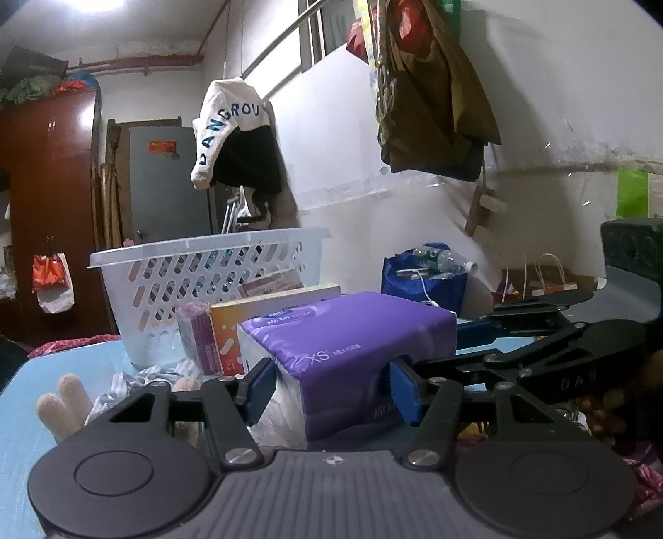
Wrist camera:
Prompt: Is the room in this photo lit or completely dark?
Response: The room is lit, with a bright light visible near the ceiling at the top left.

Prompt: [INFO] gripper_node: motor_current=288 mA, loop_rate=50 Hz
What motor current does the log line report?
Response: 288 mA

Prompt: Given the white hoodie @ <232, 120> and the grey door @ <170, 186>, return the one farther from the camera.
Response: the grey door

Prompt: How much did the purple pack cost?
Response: Can't tell from the photo.

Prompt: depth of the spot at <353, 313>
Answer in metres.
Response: 0.18 metres

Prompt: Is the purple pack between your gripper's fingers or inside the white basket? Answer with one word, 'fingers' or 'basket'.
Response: Fingers

